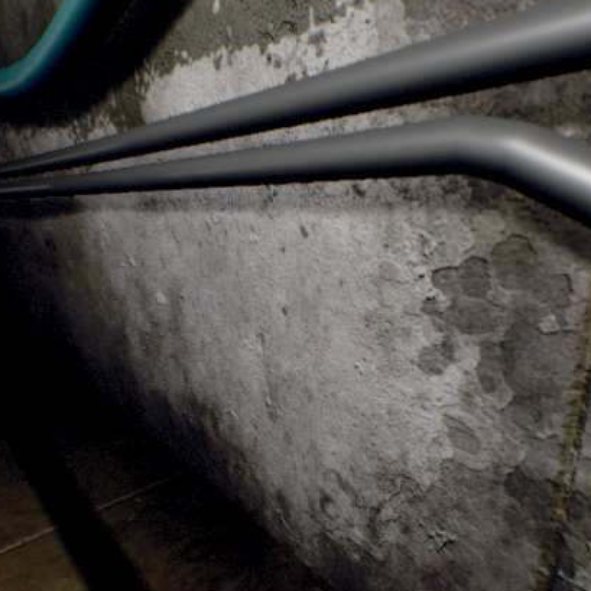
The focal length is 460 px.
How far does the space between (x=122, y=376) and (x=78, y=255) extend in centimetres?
58

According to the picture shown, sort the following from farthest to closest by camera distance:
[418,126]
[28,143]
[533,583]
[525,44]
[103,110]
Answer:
1. [28,143]
2. [103,110]
3. [533,583]
4. [418,126]
5. [525,44]

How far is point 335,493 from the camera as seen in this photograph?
107cm

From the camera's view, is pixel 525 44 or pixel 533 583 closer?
pixel 525 44

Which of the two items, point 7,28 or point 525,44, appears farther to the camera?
point 7,28

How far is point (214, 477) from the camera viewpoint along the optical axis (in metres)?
1.59

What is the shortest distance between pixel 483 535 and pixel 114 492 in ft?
4.30

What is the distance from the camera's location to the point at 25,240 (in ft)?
8.34

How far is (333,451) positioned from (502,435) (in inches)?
17.0

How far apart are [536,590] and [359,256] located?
64cm

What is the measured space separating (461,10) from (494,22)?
0.12 metres

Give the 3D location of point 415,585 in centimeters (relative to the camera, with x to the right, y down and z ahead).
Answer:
(26, 62, 91)

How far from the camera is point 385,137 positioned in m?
0.70

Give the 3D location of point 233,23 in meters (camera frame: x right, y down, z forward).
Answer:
(-0.13, -0.55, 1.04)

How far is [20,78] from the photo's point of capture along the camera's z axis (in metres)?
1.65

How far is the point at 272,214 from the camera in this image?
1.06 m

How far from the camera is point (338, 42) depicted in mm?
838

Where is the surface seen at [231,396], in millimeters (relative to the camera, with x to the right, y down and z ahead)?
(-194, 313, 1371)

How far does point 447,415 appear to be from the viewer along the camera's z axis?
0.79 m

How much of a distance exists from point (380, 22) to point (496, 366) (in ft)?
1.81

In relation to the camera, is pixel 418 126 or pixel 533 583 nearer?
pixel 418 126

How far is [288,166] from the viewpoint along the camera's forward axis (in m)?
0.85

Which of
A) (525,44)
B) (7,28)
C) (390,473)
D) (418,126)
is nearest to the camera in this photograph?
(525,44)
